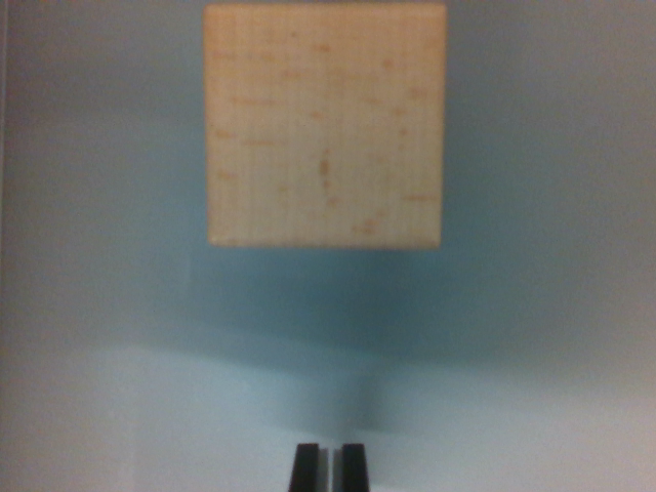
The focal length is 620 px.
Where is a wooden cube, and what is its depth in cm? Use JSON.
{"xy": [326, 125], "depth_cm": 11.3}
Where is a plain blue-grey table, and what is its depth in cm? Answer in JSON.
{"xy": [92, 306], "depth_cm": 16.0}
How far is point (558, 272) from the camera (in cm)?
15.6
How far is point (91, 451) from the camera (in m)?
0.16
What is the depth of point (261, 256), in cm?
15.8
